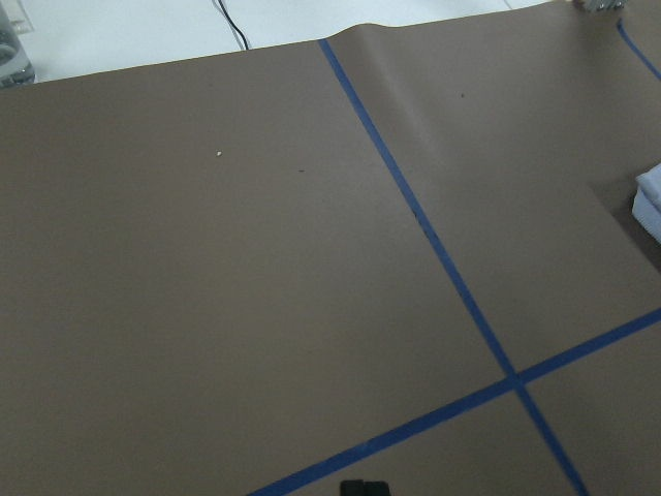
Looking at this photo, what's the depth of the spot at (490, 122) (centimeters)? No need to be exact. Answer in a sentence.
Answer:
The estimated depth of the spot at (490, 122) from the camera is 51 cm.
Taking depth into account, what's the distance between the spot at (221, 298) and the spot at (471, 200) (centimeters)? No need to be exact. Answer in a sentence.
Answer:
The straight-line distance between the spot at (221, 298) and the spot at (471, 200) is 25 cm.
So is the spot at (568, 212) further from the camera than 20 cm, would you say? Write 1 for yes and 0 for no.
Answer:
1
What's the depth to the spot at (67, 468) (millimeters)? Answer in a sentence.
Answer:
The range from the camera to the spot at (67, 468) is 307 mm.
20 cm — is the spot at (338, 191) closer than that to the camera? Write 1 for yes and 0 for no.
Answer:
0
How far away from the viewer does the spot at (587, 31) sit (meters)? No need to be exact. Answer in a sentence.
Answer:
The distance from the camera to the spot at (587, 31) is 0.61 m.
